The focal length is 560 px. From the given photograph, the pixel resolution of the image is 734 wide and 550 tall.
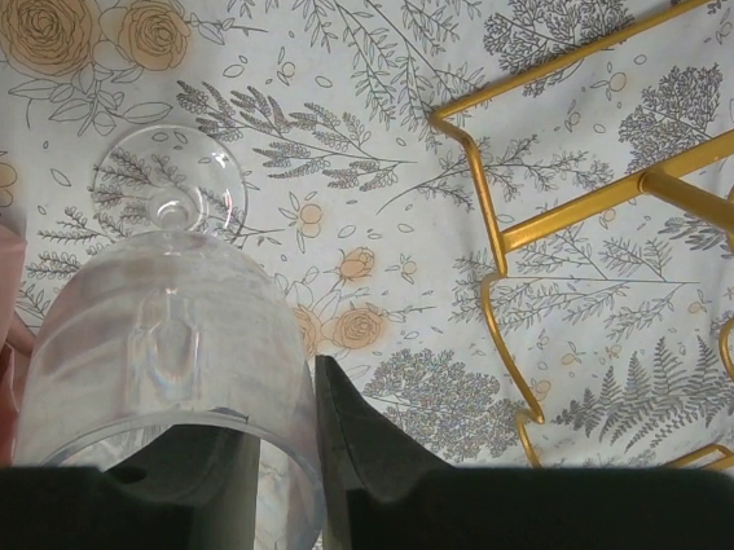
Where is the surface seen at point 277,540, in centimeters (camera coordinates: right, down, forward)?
(-1.9, 5.7, 11.6)

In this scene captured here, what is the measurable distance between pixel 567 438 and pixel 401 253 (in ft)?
0.677

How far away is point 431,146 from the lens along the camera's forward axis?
0.901ft

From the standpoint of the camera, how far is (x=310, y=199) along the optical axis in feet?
0.877

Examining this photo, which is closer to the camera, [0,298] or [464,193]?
[0,298]

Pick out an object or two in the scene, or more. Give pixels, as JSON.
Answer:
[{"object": "held glass", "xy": [167, 331]}]

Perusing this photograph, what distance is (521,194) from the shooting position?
30.2cm

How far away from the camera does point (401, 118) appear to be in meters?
0.264

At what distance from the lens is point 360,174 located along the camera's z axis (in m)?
0.269

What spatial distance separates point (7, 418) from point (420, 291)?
20.7cm

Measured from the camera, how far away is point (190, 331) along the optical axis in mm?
109

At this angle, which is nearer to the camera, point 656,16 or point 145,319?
point 145,319

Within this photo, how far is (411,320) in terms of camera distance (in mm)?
318

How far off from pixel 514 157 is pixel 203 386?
0.232 metres

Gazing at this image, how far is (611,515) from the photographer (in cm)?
3.3

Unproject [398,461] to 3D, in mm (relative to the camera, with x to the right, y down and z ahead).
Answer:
(4, 26, 77)

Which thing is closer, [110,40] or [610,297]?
[110,40]

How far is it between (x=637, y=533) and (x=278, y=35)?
23.4 cm
